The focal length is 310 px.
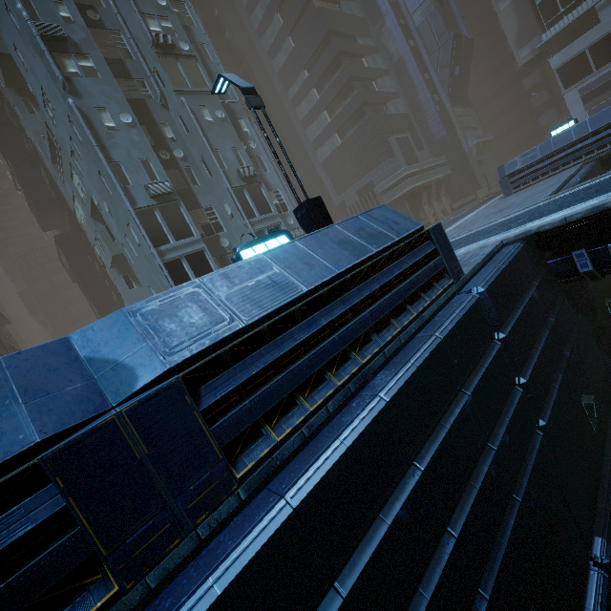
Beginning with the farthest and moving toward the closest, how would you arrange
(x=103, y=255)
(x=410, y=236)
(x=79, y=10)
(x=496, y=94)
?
1. (x=496, y=94)
2. (x=103, y=255)
3. (x=79, y=10)
4. (x=410, y=236)

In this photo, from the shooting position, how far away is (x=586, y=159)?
664 inches

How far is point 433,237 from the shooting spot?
571 centimetres

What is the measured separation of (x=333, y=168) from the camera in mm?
38281

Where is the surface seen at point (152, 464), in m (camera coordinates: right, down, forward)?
(-1.22, 1.27, 2.44)

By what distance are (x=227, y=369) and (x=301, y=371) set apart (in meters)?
0.83

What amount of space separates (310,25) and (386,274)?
4069 centimetres

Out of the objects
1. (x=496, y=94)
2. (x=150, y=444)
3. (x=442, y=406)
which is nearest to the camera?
(x=150, y=444)

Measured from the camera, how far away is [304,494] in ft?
8.76

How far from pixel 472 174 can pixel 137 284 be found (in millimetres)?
38789

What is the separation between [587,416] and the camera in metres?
7.65

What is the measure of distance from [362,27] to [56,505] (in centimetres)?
4831

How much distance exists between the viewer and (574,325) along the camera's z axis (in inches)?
321

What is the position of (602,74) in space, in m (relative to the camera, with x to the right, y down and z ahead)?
(30.48, -23.63, 31.31)

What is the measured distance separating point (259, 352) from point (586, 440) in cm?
867

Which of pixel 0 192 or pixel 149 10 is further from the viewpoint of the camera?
pixel 0 192

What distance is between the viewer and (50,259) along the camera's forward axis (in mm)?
52688

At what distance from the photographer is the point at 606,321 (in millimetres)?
10836

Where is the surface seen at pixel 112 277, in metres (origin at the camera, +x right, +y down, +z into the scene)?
(-15.57, -2.27, 24.61)

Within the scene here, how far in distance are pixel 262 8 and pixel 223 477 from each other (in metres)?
49.7

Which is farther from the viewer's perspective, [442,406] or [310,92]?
[310,92]

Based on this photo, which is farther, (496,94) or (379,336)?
(496,94)

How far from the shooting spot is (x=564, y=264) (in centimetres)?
742
